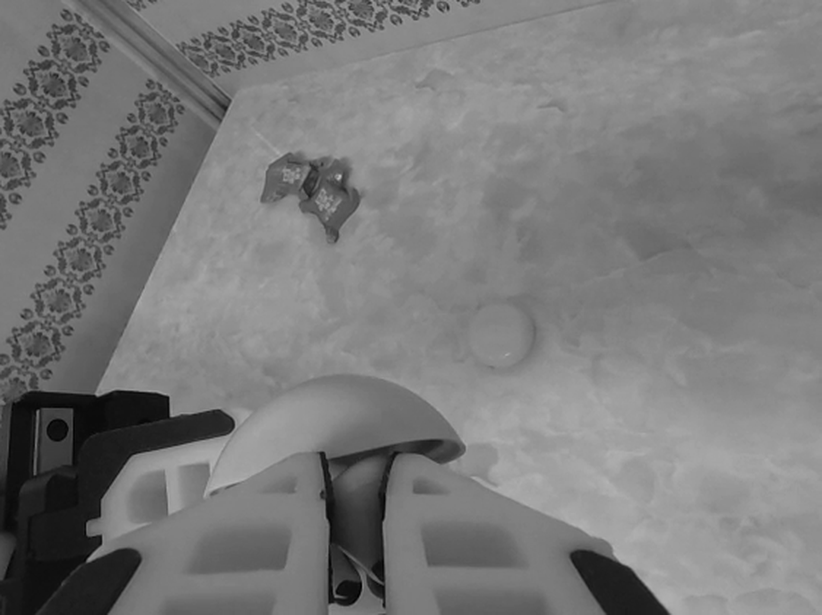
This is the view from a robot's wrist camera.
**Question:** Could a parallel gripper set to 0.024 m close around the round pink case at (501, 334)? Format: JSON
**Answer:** {"value": false}

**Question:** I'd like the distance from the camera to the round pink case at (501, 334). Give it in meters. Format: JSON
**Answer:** {"value_m": 0.411}

